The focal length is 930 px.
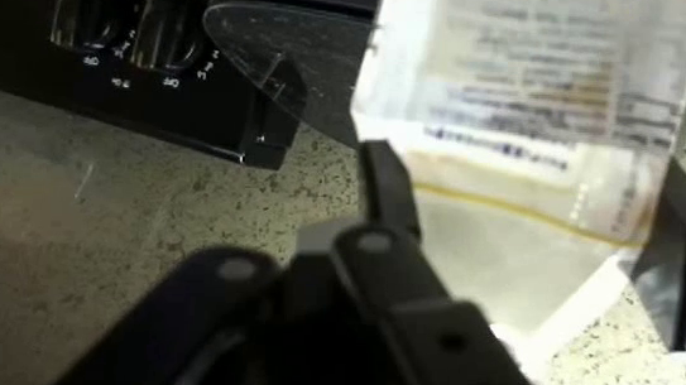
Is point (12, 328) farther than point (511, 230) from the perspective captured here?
Yes

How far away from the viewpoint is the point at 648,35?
0.502ft

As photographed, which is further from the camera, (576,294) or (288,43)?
(288,43)

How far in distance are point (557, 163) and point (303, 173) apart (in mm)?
557

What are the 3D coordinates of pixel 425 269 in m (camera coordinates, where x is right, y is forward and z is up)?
(0.011, 0.122, -0.010)

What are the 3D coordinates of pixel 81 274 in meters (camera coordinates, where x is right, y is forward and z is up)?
(-0.212, 0.762, -0.066)

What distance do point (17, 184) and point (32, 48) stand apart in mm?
166

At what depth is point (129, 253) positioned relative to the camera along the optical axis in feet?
2.464

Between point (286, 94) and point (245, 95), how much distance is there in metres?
0.051

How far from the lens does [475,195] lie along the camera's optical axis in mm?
163

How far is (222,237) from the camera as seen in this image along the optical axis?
28.49 inches

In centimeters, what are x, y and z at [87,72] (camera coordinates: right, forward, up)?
(-18.4, 66.3, 8.7)

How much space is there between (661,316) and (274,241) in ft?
1.856

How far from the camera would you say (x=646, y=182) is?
0.151m

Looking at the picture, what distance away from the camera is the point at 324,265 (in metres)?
0.130

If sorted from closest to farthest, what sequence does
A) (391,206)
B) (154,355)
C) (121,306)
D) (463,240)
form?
(154,355), (391,206), (463,240), (121,306)

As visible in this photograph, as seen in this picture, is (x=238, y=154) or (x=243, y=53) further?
(x=238, y=154)

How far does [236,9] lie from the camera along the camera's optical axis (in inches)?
17.72

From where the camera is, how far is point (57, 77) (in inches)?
26.55

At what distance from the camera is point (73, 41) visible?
2.080 feet

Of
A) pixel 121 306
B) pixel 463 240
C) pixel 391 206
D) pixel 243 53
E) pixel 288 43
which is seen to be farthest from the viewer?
pixel 121 306

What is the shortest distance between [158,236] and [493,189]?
60.9 cm

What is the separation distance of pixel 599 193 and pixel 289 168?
22.31 inches
